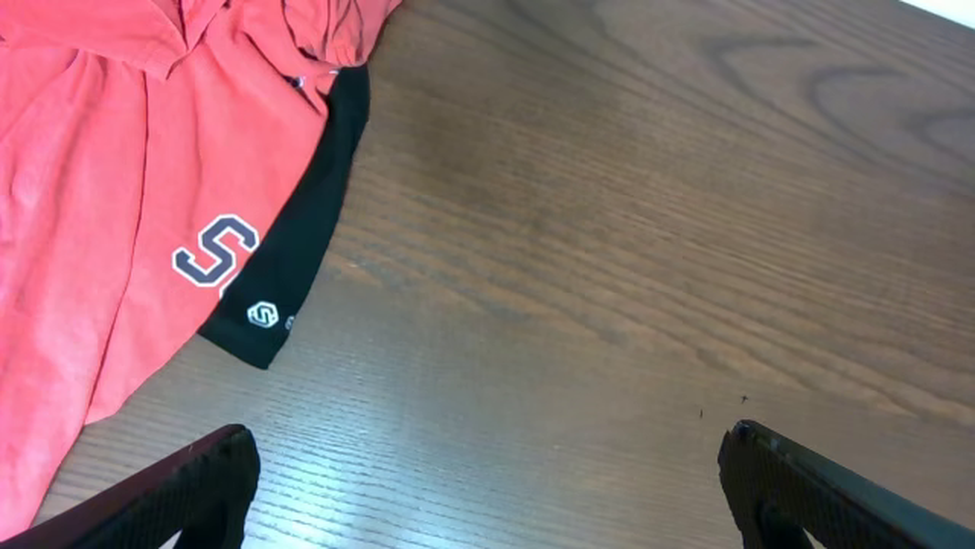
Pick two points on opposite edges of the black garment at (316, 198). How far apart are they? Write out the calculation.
Physical size ≈ 19.4 cm
Endpoints: (232, 353), (369, 101)
Apparent size = √((369 − 232)² + (353 − 101)²) = 287 px
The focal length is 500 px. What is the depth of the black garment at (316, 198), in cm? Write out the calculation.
Depth = focal length × physical size ÷ apparent size = 500 × 19.4 ÷ 287 = 33.8 cm
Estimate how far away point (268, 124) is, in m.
0.322
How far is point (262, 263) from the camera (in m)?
0.325
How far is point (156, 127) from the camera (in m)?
0.305
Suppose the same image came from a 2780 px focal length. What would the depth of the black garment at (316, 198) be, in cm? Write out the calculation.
Depth = focal length × physical size ÷ apparent size = 2780 × 19.4 ÷ 287 = 187.9 cm
